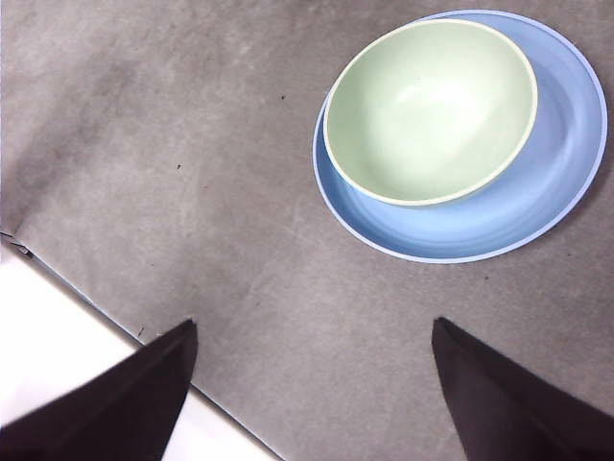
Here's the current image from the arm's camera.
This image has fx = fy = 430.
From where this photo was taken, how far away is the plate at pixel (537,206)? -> roughly 0.292 m
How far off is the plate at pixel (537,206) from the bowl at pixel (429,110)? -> roughly 0.115 m
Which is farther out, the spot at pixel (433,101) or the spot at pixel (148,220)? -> the spot at pixel (148,220)
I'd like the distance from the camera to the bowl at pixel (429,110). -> roughly 0.351 m
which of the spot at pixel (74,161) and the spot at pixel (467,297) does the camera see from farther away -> the spot at pixel (74,161)
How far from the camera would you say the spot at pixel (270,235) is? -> roughly 0.367 m
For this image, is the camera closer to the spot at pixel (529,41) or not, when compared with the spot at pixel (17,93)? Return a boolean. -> true
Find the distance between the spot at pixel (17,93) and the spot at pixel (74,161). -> roughly 0.181 m
